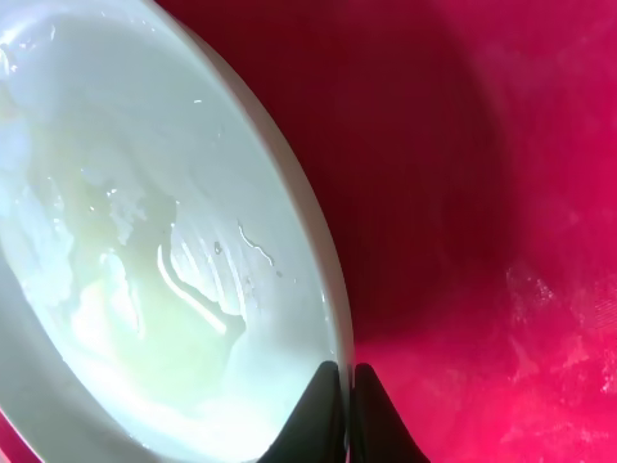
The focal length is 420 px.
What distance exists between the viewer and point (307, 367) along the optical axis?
0.11 metres

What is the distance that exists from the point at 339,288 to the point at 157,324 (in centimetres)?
6.6

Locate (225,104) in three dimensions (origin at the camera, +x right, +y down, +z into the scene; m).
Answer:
(-0.018, -0.029, 0.096)

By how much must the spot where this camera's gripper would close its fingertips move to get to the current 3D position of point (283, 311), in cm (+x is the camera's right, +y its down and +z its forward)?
(-1.4, -1.4, 1.0)

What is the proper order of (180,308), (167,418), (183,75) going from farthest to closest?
(167,418), (180,308), (183,75)

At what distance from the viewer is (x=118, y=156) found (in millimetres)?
119

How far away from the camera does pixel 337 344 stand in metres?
0.09

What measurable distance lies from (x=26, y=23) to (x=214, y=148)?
2.76 inches

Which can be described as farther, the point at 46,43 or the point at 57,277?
the point at 57,277

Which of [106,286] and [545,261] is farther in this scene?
[106,286]

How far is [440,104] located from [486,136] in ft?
0.04

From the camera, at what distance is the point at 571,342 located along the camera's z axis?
8.0 centimetres

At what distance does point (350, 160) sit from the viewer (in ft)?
0.31

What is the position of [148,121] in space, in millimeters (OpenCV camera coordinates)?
(-40, -28, 109)

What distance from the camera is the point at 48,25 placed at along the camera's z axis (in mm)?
117

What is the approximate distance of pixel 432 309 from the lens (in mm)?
94

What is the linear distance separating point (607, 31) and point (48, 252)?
0.17m

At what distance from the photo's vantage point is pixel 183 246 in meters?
0.12

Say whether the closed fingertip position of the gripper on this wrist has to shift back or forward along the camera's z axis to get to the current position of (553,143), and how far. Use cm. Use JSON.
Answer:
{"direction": "back", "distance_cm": 2.3}

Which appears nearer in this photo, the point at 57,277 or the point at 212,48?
the point at 212,48

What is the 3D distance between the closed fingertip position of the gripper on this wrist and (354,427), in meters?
0.03

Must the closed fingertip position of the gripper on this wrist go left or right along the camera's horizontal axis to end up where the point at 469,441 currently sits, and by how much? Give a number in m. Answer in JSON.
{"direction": "right", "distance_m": 0.032}

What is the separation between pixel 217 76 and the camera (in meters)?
0.10

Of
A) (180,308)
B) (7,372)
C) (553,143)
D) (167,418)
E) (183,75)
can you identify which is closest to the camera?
(553,143)

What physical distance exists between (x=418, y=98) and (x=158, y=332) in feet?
0.34

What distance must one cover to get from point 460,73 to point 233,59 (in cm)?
5.5

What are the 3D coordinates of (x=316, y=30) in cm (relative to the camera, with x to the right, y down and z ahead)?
(0.2, -4.3, 8.9)
